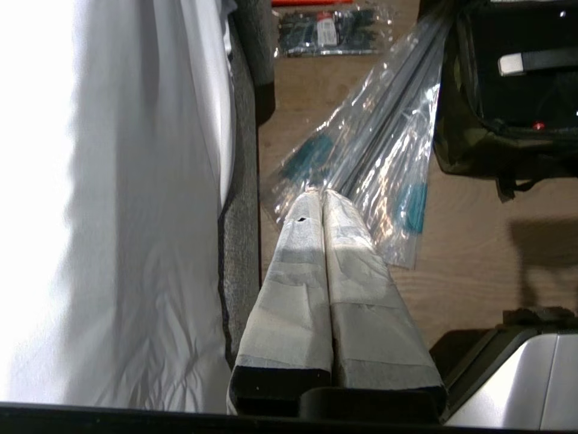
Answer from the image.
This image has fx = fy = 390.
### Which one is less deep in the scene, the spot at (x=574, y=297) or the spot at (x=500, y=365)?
The spot at (x=500, y=365) is in front.

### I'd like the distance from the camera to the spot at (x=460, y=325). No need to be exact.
About 66cm.

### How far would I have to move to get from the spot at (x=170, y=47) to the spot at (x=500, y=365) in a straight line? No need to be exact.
About 43cm.

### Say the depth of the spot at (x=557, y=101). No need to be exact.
Approximately 56cm.

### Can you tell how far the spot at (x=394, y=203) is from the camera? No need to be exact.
Roughly 66cm.

